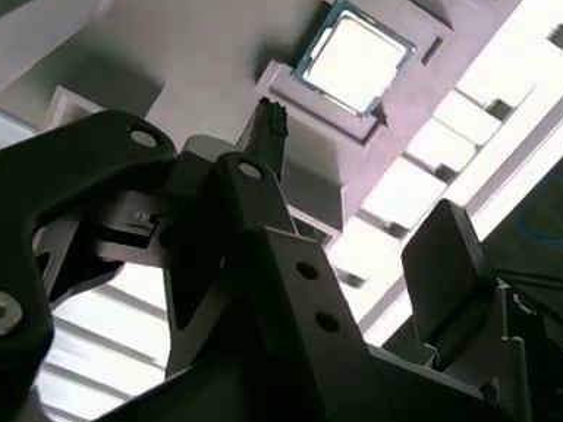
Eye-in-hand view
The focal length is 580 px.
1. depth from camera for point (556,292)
Roughly 1.330 m
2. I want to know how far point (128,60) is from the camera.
Roughly 0.253 m
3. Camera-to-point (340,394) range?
Roughly 0.071 m
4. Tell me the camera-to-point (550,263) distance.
Roughly 1.365 m
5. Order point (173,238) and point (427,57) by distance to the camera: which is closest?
Point (173,238)
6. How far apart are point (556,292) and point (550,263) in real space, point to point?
Roughly 0.075 m
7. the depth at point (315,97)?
Roughly 0.248 m
